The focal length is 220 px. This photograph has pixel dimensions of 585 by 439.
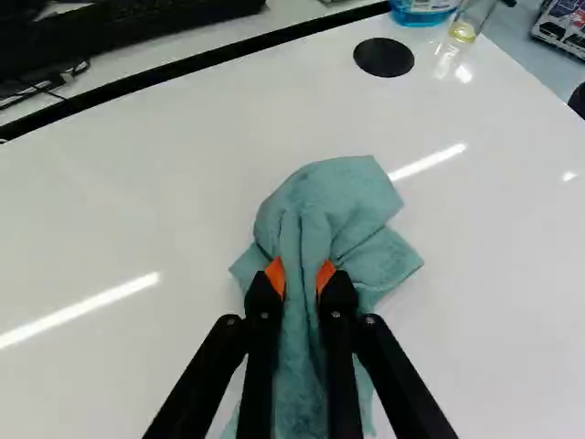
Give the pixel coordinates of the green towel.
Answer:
(343, 200)

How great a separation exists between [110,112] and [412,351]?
0.45 metres

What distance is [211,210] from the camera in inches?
9.24

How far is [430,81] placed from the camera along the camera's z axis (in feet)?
1.00

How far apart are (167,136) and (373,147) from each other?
25.5cm

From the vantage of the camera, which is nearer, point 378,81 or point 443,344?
point 443,344

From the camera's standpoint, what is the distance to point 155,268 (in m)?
0.21

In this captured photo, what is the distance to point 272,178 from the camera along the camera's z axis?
9.83 inches

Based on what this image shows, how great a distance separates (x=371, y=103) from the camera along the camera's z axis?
0.29m

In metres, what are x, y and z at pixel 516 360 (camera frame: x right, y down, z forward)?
(0.190, 0.117, 0.185)

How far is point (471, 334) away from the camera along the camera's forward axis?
19.3 cm

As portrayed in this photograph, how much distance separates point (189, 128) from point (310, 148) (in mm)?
156

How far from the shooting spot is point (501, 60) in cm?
32.3

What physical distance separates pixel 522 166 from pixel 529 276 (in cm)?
13.5

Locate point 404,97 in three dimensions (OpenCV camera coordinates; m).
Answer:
(0.142, -0.178, 0.295)

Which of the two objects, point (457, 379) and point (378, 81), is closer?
point (457, 379)

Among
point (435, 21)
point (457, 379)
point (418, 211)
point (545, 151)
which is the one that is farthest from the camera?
point (435, 21)

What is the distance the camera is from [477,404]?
0.570ft
